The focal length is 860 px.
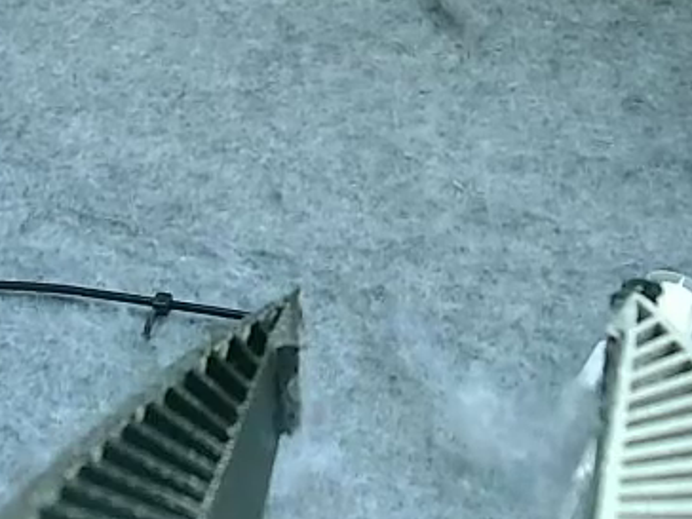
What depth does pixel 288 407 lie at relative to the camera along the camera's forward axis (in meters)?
0.130

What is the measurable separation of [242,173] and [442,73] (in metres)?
0.070

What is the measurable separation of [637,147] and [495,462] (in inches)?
4.06

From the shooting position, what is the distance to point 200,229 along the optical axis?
0.770ft

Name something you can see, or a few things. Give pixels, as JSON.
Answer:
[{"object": "black cable tie", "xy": [59, 289]}]

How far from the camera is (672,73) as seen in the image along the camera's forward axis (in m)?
0.262

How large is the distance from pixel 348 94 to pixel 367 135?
1.6cm

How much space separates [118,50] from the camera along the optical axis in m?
0.264

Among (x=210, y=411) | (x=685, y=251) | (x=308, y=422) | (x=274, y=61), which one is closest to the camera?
(x=210, y=411)

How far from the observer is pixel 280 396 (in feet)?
0.415

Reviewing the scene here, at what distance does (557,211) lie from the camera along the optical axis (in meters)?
0.239

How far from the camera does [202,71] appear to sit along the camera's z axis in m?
0.260

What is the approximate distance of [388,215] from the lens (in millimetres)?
238

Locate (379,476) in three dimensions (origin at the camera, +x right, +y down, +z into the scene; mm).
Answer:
(8, 50, 205)

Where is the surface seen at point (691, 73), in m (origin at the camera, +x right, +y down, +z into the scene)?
(0.105, -0.057, 0.263)

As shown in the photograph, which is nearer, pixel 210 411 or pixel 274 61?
pixel 210 411

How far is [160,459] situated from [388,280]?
0.441 feet

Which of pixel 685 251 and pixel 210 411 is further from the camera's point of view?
pixel 685 251
